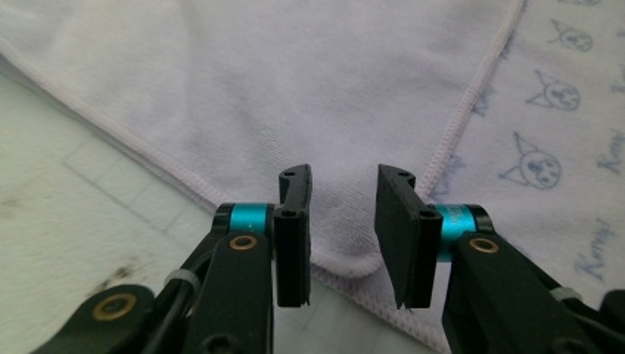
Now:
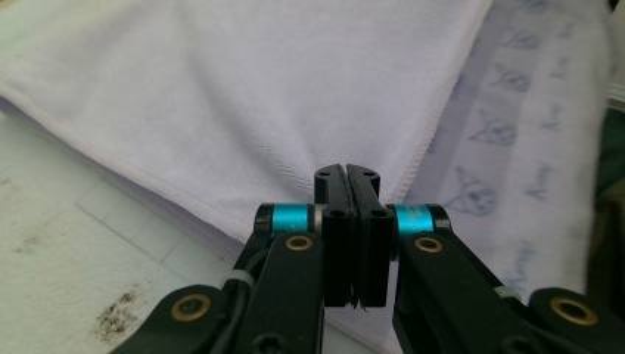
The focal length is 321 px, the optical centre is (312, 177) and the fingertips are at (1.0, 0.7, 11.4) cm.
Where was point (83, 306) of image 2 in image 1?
[70, 280]
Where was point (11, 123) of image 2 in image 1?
out of view
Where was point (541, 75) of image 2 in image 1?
[606, 34]
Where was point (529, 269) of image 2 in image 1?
[608, 253]
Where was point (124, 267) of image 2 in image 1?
[120, 237]
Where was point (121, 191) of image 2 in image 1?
[117, 149]
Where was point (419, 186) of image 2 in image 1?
[470, 153]
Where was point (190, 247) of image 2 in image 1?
[198, 216]
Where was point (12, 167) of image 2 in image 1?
out of view
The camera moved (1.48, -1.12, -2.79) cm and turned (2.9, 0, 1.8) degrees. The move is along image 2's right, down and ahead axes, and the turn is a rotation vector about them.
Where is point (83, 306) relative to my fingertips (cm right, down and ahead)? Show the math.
Same point in image 1: (70, 280)
Lens distortion: small
Without the rotation = (70, 280) rotated by (-2.9, 0, -1.8) degrees = (69, 306)
Shift in x = 69 − 83 = -14 px
Pixels from centre = 69 − 312 = -243 px
Depth = (focal length × move right − pixels from centre × move ahead) ÷ shift = (321 × 1.48 − (-243) × (-2.79)) ÷ (-14) = (475.08 − 677.97) ÷ (-14) = -202.89 ÷ (-14) = 14.5 cm
Right of the camera ≈ -10.5 cm
Down from the camera ≈ 5.9 cm
From the fingertips = (right, down, depth) − fingertips = (-10.5, 5.9, 14.5) − (1.0, 0.7, 11.4) = (-11.5, 5.2, 3.1) cm
Between the fingers? no
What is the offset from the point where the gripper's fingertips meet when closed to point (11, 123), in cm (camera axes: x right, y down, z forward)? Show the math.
Same point in image 1: out of view, so can't triangulate
Depth ≈ 22.5 cm
Right of the camera ≈ -21.4 cm
Down from the camera ≈ -3.8 cm
From the fingertips = (right, down, depth) − fingertips = (-21.4, -3.8, 22.5) − (1.0, 0.7, 11.4) = (-22.4, -4.5, 11.1) cm
Between the fingers? no
